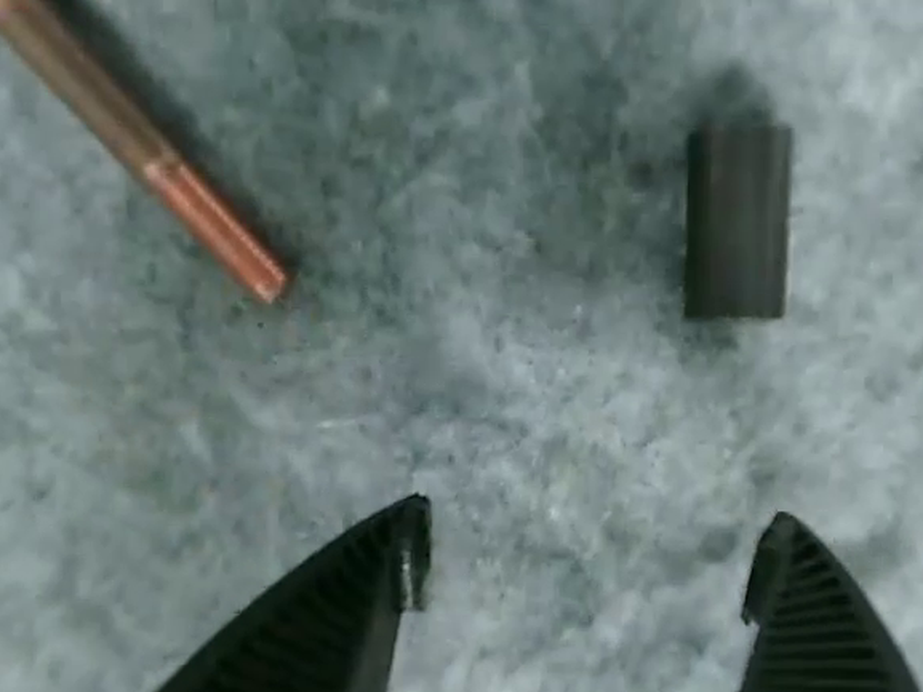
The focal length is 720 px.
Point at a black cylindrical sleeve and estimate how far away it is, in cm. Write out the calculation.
Pixel: (736, 219)
Endpoints: (735, 316), (740, 121)
Size in pixels = √((740 - 735)² + (316 - 121)²) = 195 px
True size ≈ 3.3 cm
Depth = focal length · true size / size in pixels = 720 · 3.3 / 195 = 12.2 cm
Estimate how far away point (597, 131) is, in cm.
13.3
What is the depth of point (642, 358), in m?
0.14
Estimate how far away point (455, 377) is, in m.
0.14
